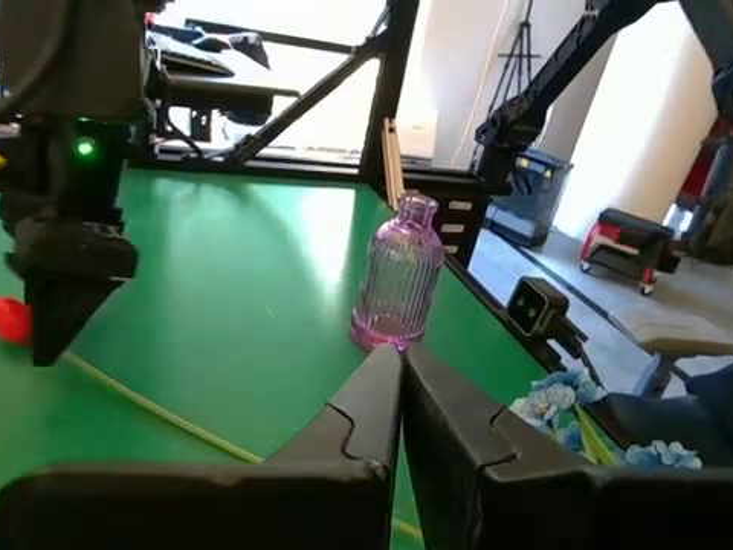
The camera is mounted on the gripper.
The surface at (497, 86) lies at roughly 351.2 cm from the camera.
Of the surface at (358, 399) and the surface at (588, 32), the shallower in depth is the surface at (358, 399).
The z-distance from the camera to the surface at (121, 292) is 42.3 cm.
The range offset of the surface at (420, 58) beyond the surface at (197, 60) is 219.2 cm.
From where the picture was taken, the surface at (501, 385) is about 41.3 cm away.
